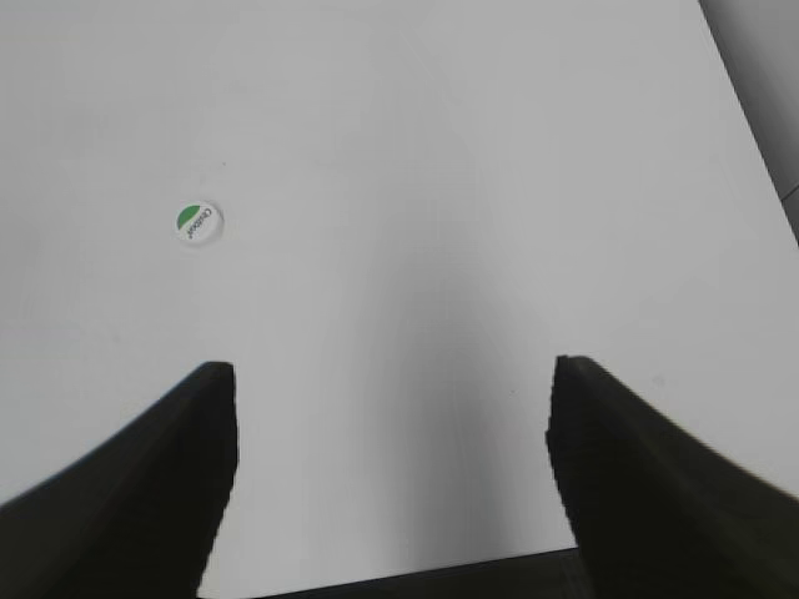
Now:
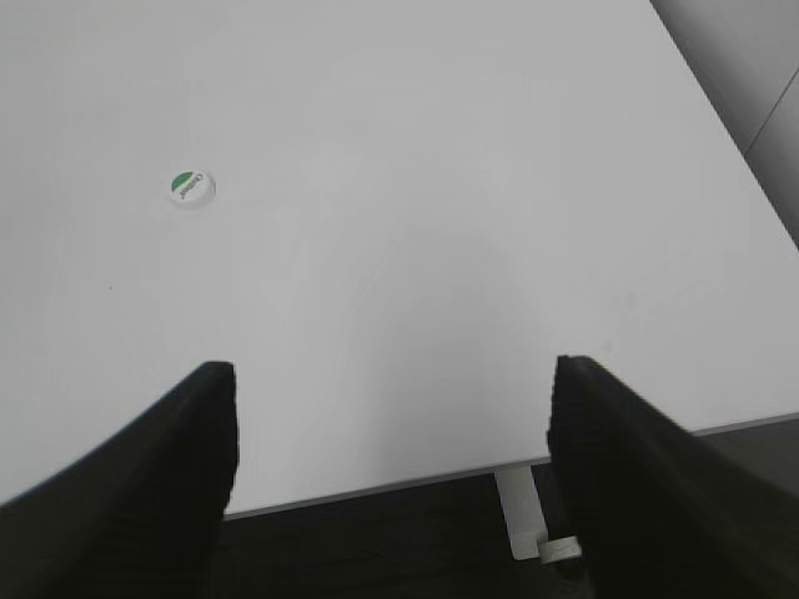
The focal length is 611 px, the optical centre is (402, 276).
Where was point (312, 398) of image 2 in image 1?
[327, 476]
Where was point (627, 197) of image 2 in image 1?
[660, 263]
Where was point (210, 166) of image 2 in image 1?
[217, 195]
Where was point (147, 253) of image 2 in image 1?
[152, 299]
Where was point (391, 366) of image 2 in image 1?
[408, 444]
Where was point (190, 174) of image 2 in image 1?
[197, 208]
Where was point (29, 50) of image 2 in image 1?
[9, 33]
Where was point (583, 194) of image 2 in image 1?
[615, 255]
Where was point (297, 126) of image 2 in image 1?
[312, 152]
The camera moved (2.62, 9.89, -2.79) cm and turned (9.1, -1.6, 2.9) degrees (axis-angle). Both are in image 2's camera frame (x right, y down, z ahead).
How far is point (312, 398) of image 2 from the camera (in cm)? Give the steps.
Match in image 1: (327, 476)
Lens distortion: small
Corrected for the turn = (327, 476) rotated by (-9.1, 1.6, -2.9) degrees = (353, 593)
Shift in y = 593 − 398 = 195 px
Pixels from centre = 593 − 276 = 317 px
Depth = (focal length × move down − pixels from centre × move ahead) / shift = (611 × 9.89 − 317 × (-2.79)) / 195 = (6042.79 − (-884.43)) / 195 = 6927.22 / 195 = 35.5 cm
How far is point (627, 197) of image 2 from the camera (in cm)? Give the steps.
Match in image 1: (660, 263)
Lens distortion: small
Corrected for the turn = (660, 263) rotated by (-9.1, 1.6, -2.9) degrees = (684, 347)
Shift in y = 347 − 197 = 150 px
Pixels from centre = 347 − 276 = 71 px
Depth = (focal length × move down − pixels from centre × move ahead) / shift = (611 × 9.89 − 71 × (-2.79)) / 150 = (6042.79 − (-198.09)) / 150 = 6240.88 / 150 = 41.6 cm
